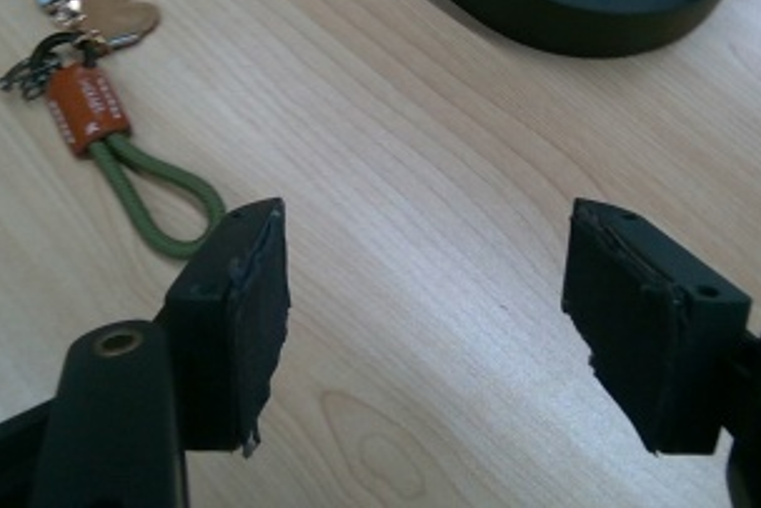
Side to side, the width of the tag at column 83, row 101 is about 1 inch.
